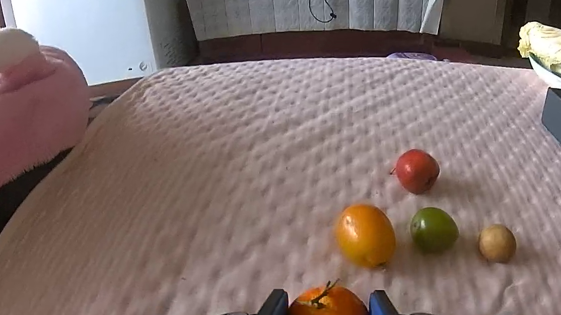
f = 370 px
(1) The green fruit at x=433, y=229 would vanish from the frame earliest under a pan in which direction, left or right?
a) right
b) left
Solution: b)
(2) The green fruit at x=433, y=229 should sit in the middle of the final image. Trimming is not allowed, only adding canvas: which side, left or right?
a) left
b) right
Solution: b)
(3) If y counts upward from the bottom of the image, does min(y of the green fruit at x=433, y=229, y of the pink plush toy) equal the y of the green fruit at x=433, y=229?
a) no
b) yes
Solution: b)
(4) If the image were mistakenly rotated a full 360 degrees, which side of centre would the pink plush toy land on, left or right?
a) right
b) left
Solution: b)
